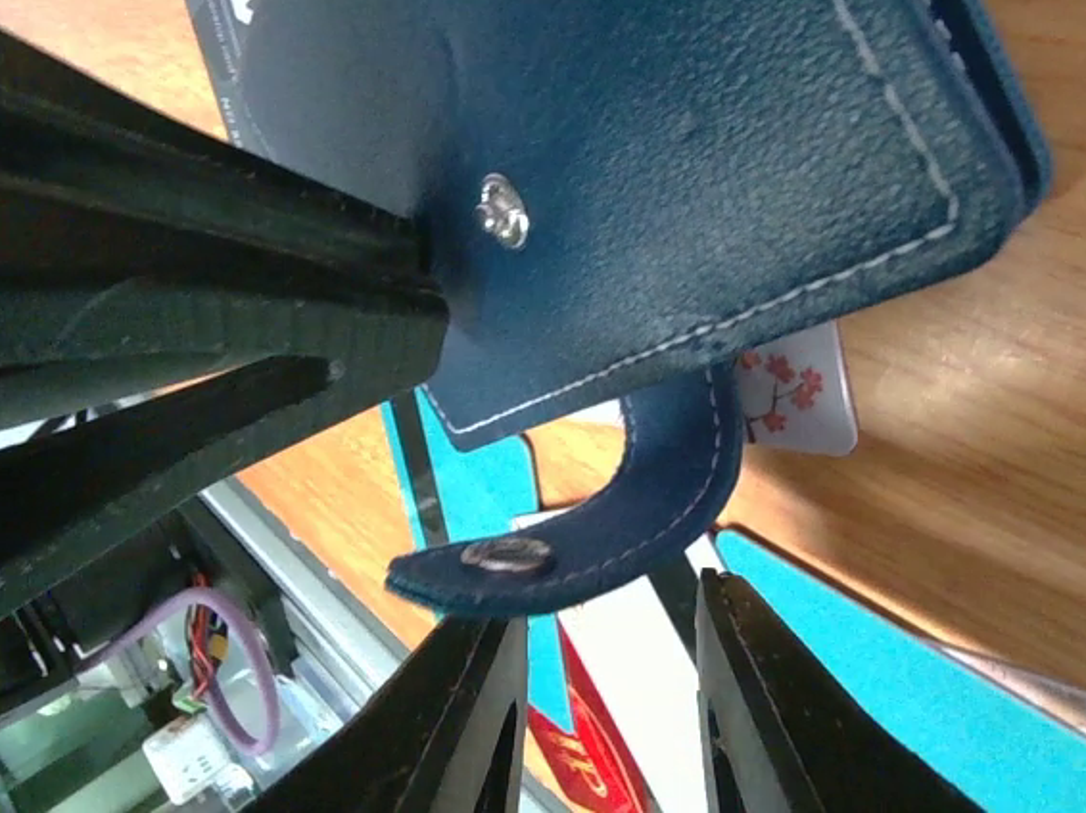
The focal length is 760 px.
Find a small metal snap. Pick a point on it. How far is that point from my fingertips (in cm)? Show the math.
Where the fingertips would meet: pixel (611, 614), depth ≈ 9.5 cm
Small metal snap: pixel (499, 555), depth ≈ 8.3 cm
Ahead = object depth - fingertip depth = 8.3 - 9.5 = -1.2 cm
Right of the fingertips ≈ -1.2 cm
Down from the fingertips ≈ -1.1 cm
Distance = sqrt(ahead^2 + right^2 + down^2) = sqrt((-1.2)^2 + (-1.2)^2 + (-1.1)^2) = 2.0 cm
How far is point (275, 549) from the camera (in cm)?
30.6
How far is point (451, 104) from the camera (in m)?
0.087
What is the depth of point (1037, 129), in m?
0.061
